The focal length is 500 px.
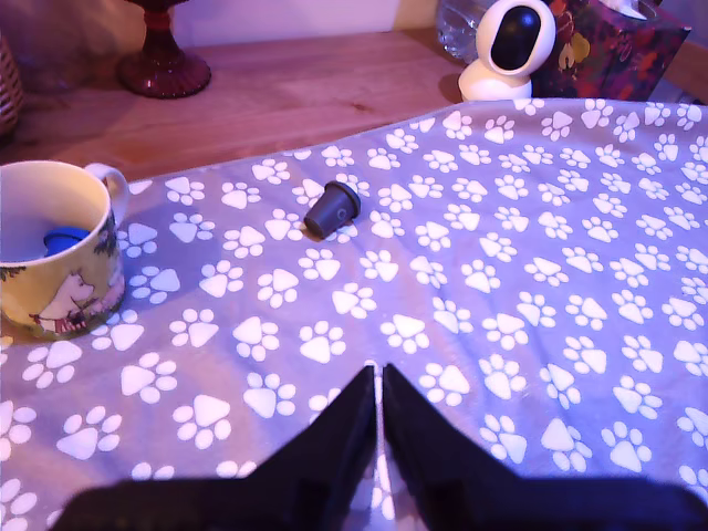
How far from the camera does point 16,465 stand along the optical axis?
0.26 meters

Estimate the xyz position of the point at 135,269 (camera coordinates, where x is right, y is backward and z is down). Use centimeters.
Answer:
(-15.5, -35.1, 0.0)

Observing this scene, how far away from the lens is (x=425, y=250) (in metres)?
0.41

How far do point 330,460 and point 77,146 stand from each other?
43.7 cm

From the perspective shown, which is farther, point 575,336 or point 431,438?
point 575,336

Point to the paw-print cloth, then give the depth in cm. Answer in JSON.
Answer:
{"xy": [532, 287], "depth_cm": 39.9}

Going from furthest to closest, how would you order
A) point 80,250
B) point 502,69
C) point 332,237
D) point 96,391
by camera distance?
point 502,69
point 332,237
point 96,391
point 80,250

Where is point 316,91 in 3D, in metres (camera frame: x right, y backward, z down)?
(-0.044, -0.541, -0.193)

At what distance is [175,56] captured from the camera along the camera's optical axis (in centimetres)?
49.4

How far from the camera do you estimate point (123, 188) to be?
0.34 meters

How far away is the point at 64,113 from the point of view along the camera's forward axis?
450 millimetres

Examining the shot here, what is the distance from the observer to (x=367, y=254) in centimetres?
39.4

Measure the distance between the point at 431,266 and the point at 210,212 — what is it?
0.18 m

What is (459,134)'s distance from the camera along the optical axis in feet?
1.72

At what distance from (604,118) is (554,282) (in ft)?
0.76

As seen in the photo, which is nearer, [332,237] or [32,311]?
[32,311]

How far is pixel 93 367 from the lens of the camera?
301 millimetres

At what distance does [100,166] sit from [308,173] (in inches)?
6.86
